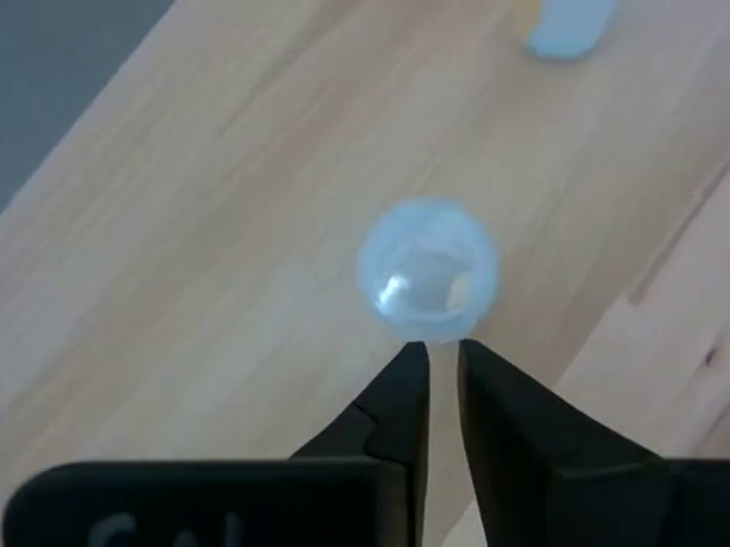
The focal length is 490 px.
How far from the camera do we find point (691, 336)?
0.942 feet

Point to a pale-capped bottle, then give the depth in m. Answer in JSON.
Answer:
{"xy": [426, 284], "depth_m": 0.167}

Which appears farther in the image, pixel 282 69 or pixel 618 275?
pixel 282 69

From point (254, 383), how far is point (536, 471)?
12.5cm

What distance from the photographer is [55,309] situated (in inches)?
7.14

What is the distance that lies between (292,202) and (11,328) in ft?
0.363

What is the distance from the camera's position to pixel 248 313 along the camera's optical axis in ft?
0.566

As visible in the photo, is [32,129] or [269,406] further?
[32,129]

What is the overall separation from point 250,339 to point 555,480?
0.435 feet

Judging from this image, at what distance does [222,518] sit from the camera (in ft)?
0.121

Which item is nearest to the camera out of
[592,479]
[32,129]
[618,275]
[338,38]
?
[592,479]

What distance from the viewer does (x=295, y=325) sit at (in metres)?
0.170

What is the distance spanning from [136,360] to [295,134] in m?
0.097

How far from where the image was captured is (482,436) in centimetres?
8.1

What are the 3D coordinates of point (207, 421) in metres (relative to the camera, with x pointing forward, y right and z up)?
(0.169, -0.053, -0.050)

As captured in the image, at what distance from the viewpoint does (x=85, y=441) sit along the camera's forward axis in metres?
0.173

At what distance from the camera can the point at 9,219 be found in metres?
0.189

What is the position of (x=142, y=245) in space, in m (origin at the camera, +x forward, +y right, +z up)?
(0.181, -0.079, 0.010)
